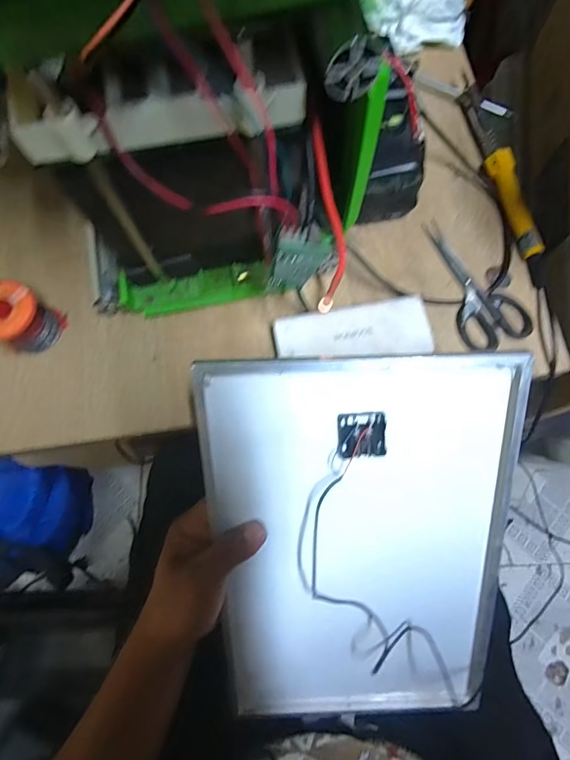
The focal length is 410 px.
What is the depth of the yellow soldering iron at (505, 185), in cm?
42.4
